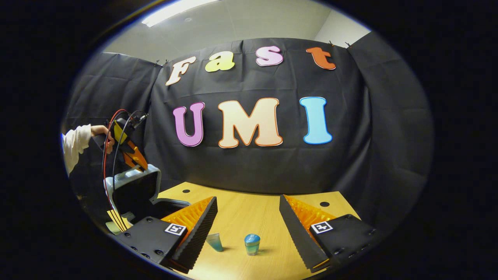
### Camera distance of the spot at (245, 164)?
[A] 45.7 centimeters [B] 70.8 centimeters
[B] 70.8 centimeters

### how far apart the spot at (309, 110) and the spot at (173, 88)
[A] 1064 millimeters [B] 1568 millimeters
[A] 1064 millimeters

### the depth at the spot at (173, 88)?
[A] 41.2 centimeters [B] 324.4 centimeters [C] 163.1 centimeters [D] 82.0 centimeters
[D] 82.0 centimeters

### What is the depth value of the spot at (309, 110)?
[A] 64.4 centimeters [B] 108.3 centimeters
[A] 64.4 centimeters

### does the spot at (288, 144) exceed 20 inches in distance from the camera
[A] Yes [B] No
[A] Yes

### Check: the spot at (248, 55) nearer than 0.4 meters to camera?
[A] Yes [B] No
[B] No

